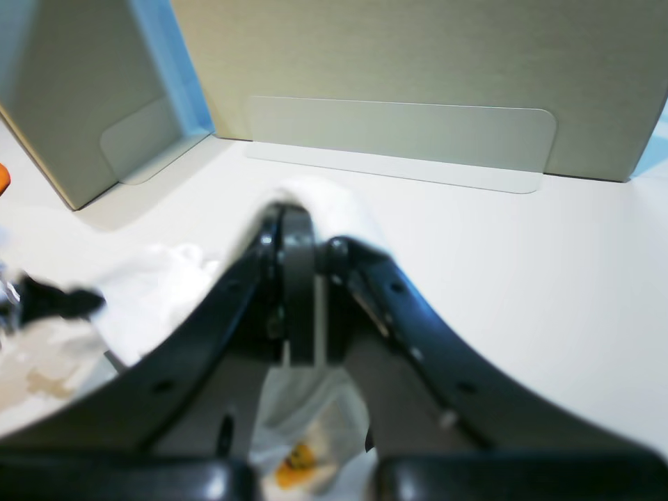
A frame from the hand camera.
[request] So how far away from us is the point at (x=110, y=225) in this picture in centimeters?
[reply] 63.4 cm
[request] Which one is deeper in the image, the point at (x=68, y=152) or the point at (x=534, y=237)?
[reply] the point at (x=68, y=152)
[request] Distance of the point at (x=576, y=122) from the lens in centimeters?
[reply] 51.8 cm
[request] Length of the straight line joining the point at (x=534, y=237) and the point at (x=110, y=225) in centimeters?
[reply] 65.1 cm
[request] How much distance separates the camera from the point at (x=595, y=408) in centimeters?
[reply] 34.6 cm
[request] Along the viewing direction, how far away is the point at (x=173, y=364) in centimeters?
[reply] 6.2 cm
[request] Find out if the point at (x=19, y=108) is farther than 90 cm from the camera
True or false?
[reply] false
